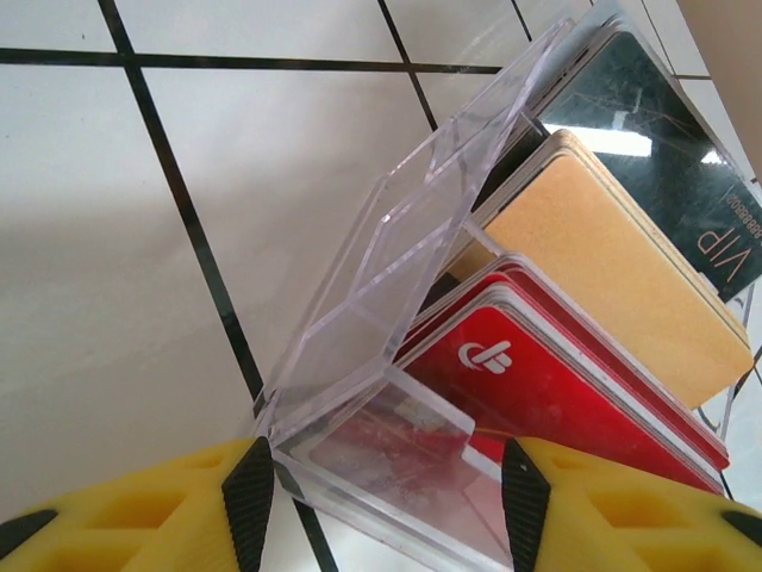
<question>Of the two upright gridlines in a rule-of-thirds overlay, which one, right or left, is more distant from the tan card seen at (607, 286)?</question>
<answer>left</answer>
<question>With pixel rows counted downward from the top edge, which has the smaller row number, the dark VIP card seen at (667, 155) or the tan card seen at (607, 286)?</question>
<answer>the dark VIP card</answer>
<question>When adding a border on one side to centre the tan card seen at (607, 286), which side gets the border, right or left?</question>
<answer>right</answer>
